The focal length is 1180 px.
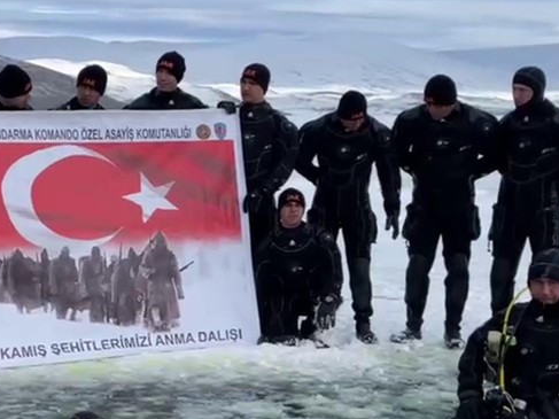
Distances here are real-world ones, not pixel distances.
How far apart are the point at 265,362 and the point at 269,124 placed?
1.95 metres

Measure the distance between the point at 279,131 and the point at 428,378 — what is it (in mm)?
2309

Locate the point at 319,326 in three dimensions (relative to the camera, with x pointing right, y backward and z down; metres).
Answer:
(0.31, -9.48, 0.93)

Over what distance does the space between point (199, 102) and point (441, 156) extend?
1955 mm

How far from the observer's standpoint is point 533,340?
21.5 ft

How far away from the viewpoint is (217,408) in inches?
302

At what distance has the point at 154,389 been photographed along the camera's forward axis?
8.07 m

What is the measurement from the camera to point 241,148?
959cm

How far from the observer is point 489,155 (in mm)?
9401

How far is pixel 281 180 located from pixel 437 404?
8.00 feet

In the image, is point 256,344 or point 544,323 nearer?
point 544,323

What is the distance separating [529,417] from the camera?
6.34 meters

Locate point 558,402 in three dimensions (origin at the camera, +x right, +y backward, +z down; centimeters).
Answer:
(145, -643, 102)

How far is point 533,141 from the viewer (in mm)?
9168

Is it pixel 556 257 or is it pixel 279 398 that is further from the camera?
pixel 279 398

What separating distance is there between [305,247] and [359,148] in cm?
88

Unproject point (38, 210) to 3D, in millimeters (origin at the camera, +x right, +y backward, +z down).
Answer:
(-1804, -8760, 3)

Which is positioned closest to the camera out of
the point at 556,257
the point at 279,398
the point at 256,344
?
the point at 556,257

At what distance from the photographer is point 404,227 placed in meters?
9.85

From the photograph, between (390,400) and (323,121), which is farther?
(323,121)

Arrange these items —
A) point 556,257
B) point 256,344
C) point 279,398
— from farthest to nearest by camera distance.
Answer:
point 256,344
point 279,398
point 556,257

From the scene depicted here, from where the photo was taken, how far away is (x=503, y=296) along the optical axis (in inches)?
376

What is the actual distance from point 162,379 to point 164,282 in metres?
1.02
